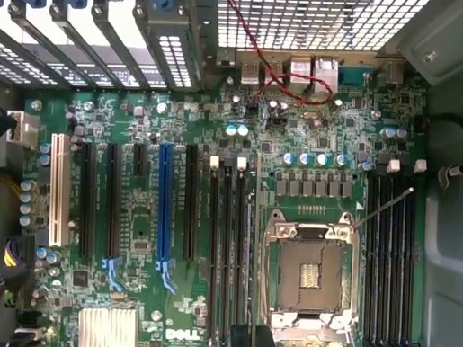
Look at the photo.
The processor chip at [309, 286] less wide than 0.03 meters? (Y/N) N.
i need the depth for the processor chip at [309, 286]
Answer in m. A rough figure will do. Just the number. 0.28
